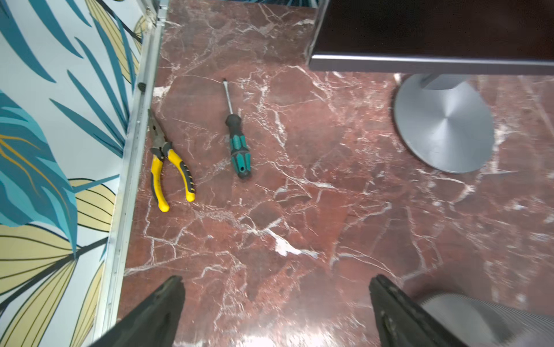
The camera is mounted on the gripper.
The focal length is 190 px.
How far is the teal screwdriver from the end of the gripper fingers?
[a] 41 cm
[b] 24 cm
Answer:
[b] 24 cm
